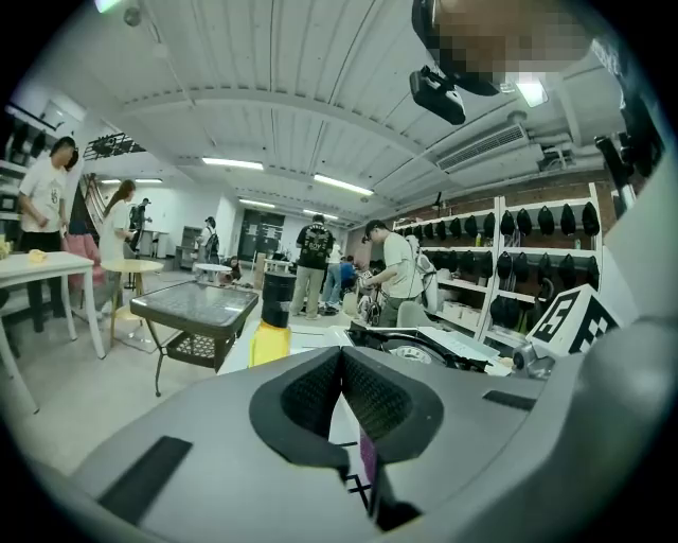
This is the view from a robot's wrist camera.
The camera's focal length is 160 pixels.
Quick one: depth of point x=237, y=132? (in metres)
Point x=237, y=132 sits about 1.992 metres away.

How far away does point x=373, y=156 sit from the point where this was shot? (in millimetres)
Somewhere near 2507 millimetres.

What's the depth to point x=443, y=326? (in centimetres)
I'd say 183.3 centimetres.

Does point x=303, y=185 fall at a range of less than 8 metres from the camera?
yes

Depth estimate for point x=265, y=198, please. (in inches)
That's 183.0 inches.

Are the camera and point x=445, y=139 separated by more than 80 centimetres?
yes

